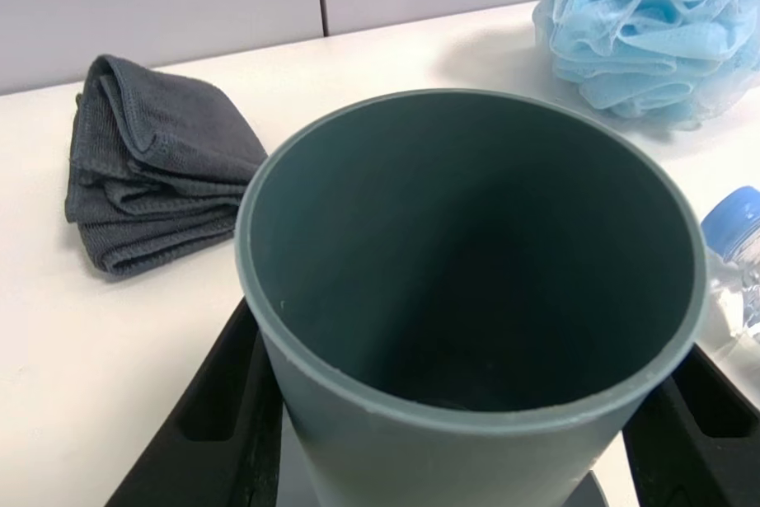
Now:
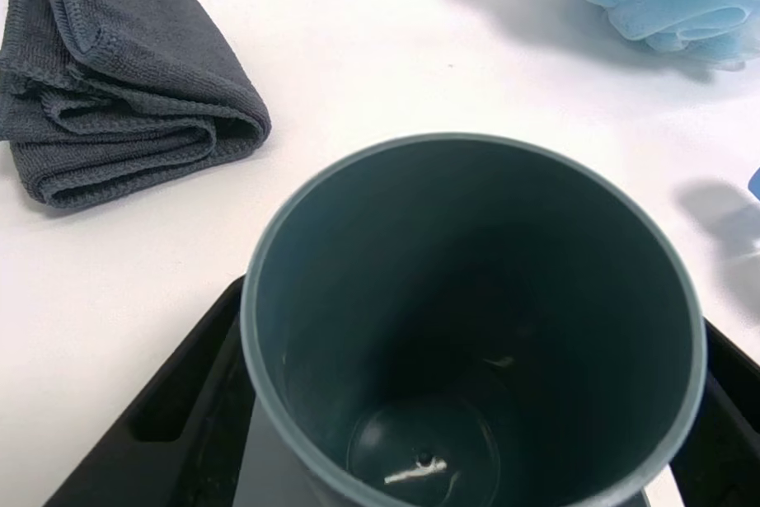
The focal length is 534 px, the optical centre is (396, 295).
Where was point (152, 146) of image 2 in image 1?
[193, 221]
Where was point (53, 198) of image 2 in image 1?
[113, 267]
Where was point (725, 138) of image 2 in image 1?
[683, 191]
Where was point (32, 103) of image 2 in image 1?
[97, 190]
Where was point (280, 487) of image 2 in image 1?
[307, 501]
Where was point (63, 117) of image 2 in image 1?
[122, 202]
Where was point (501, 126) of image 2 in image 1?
hidden
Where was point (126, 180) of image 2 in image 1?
[171, 250]
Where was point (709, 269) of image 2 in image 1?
hidden
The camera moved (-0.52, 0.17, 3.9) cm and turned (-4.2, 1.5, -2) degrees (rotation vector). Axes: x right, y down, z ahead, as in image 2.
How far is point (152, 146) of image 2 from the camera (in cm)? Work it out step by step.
Same point in image 1: (193, 221)
Lens distortion: small
Corrected for the turn = (193, 221) rotated by (4.2, -1.5, 2) degrees = (177, 172)
Parallax in y = 172 - 146 = 26 px
Pixels from centre = 172 - 295 = -123 px
Depth = (focal length × move down - pixels from centre × move ahead) / parallax = (534 × 0.17 - (-123) × 3.9) / 26 = (90.78 - (-479.7)) / 26 = 570.48 / 26 = 21.9 cm
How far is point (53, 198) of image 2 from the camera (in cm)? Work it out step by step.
Same point in image 1: (113, 267)
Lens distortion: small
Corrected for the turn = (113, 267) rotated by (4.2, -1.5, 2) degrees = (95, 216)
Parallax in x = 95 - 53 = 42 px
Pixels from centre = 95 - 396 = -301 px
Depth = (focal length × move right - pixels from centre × move ahead) / parallax = (534 × (-0.52) - (-301) × 3.9) / 42 = (-277.68 - (-1173.9)) / 42 = 896.22 / 42 = 21.3 cm
